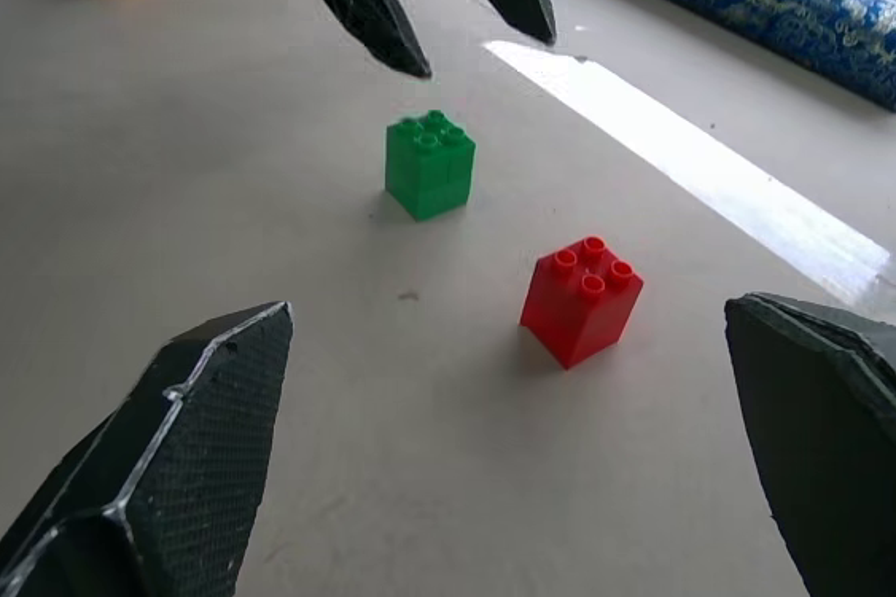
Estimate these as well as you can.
Does the green cube at [428, 153] measure less than 0.9 inches from side to side? no
